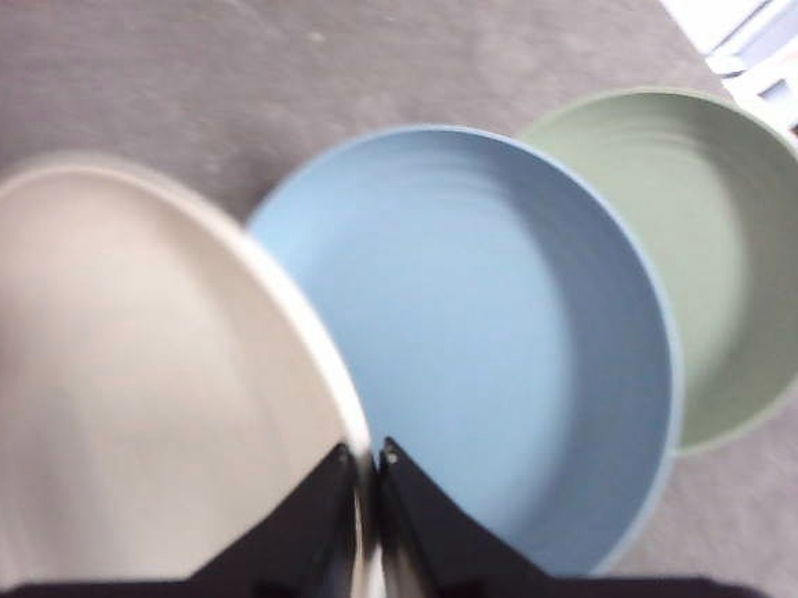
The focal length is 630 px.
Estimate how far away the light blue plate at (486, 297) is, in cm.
22.9
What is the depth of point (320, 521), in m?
0.094
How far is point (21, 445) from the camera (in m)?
0.192
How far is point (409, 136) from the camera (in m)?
0.241
